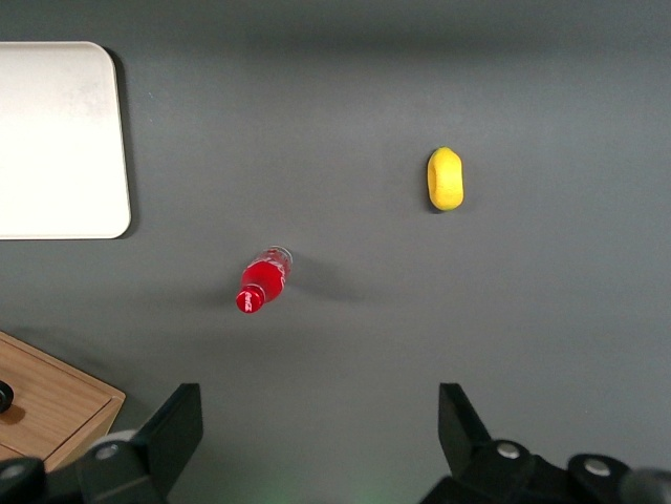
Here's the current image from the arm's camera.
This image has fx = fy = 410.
camera to pixel [437, 376] distance pls
In m, please.

0.65

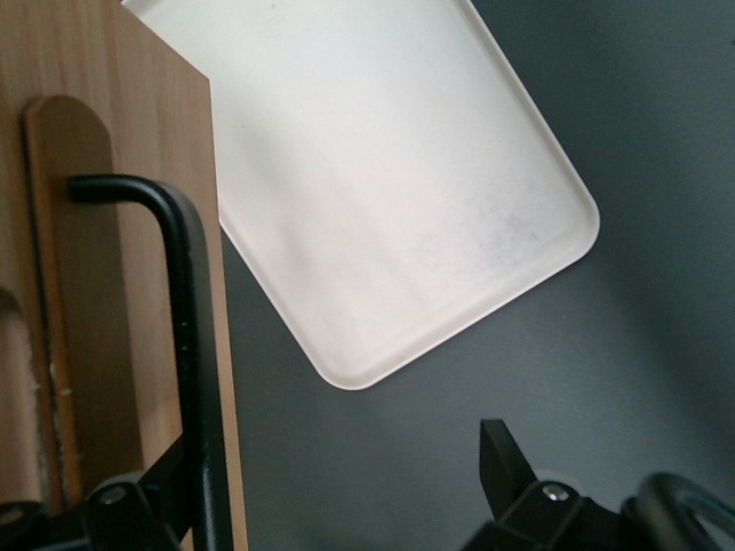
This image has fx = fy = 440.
camera to pixel [371, 203] distance pls
In m, please.

0.38

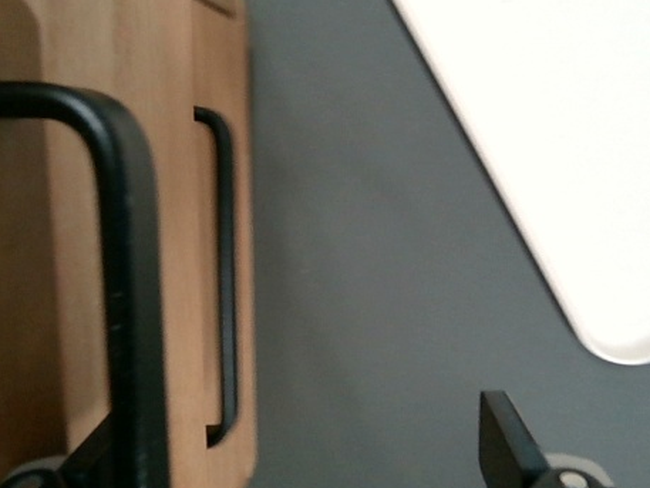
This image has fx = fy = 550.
camera to pixel [259, 218] distance pls
In m, please.

0.40

